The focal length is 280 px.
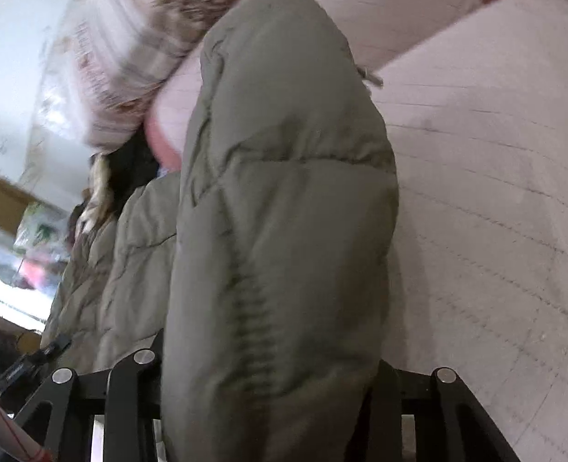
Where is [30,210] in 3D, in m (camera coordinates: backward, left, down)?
(-0.882, 1.133, -0.091)

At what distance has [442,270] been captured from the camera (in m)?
0.164

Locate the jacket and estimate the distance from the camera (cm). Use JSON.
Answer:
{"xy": [278, 198], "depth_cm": 7.5}

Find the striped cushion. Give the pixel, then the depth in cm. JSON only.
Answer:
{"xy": [127, 50], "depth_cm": 39.8}

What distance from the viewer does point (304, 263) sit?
2.73 inches

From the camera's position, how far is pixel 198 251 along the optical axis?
2.84 inches

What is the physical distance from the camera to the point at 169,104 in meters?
0.488

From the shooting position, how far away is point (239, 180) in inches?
3.02

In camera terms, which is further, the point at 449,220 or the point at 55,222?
the point at 55,222

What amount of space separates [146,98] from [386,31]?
1.632ft

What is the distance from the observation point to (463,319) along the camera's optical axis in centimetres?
13.5

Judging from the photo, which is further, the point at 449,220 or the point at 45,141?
the point at 45,141

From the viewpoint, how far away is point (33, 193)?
0.931m

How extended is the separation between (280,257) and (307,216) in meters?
0.013

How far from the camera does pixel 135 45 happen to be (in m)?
0.390

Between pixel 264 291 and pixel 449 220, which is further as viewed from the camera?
pixel 449 220

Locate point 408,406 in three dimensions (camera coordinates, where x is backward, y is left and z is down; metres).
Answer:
(-0.066, -0.039, 0.051)

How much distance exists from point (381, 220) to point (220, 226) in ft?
0.154

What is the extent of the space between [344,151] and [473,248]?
13.7 centimetres
